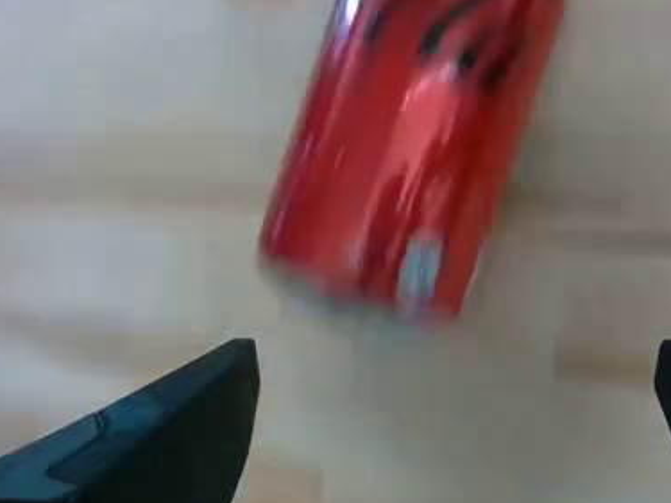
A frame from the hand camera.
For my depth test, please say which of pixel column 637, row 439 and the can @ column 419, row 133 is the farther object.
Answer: pixel column 637, row 439
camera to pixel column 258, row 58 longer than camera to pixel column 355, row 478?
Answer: yes
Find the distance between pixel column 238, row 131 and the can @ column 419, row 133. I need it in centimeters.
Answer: 12.0 centimeters
